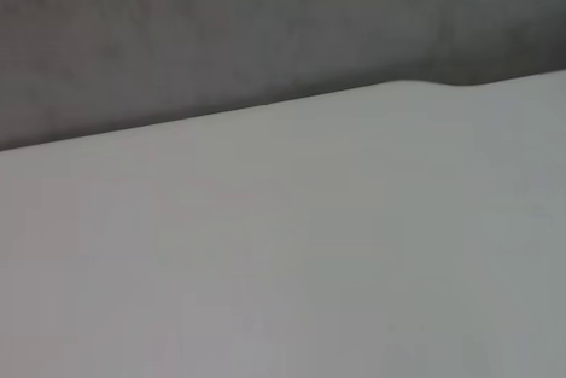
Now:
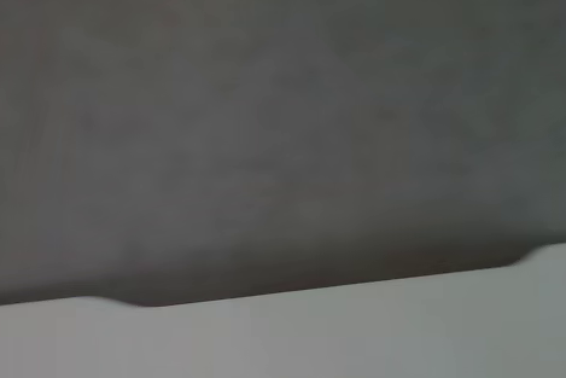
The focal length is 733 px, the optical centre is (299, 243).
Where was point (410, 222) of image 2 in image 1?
out of view
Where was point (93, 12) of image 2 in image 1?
out of view
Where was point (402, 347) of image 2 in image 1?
out of view
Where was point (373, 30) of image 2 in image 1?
out of view
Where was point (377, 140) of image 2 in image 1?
out of view
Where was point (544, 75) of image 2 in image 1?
out of view
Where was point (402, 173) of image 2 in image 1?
out of view
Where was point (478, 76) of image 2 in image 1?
out of view
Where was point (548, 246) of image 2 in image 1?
out of view
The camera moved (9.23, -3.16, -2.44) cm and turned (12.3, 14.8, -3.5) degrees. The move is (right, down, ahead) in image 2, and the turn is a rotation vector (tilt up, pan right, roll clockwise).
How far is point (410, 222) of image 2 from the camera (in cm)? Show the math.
In image 1: out of view, so can't triangulate
Estimated depth ≈ 62.2 cm
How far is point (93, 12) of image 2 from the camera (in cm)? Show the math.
In image 1: out of view, so can't triangulate
Estimated depth ≈ 47.7 cm
